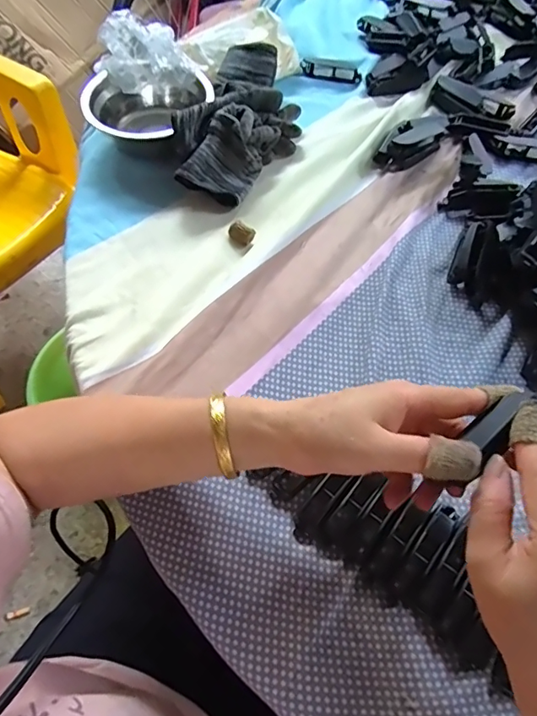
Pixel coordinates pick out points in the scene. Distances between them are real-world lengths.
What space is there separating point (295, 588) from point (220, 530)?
0.06 meters

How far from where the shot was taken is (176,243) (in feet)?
1.57

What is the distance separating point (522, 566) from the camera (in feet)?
0.74

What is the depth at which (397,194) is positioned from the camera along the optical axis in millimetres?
514

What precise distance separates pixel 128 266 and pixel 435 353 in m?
0.29

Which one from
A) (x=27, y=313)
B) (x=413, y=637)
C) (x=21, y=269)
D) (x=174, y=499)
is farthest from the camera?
(x=27, y=313)

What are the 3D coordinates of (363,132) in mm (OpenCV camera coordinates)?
(107, -254, 552)

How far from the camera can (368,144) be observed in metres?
0.54

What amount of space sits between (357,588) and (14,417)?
257 millimetres

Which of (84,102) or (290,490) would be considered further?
(84,102)

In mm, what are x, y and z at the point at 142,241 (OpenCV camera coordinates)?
(-125, -115, 483)

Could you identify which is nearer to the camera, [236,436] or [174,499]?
[236,436]

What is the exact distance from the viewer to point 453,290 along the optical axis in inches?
17.93

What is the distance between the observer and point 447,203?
1.661 ft

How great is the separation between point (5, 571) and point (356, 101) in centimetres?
59.8

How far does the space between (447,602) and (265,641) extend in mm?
121

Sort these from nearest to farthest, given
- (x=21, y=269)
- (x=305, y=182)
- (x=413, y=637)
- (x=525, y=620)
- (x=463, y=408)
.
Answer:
(x=525, y=620) → (x=463, y=408) → (x=413, y=637) → (x=305, y=182) → (x=21, y=269)

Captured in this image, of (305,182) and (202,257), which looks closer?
(202,257)

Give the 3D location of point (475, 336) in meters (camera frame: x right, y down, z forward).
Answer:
(0.182, -0.019, 0.429)

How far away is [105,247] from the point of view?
0.48 meters

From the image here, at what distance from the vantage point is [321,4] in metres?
0.72

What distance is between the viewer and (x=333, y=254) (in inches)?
18.47

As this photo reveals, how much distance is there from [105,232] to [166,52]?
231 millimetres
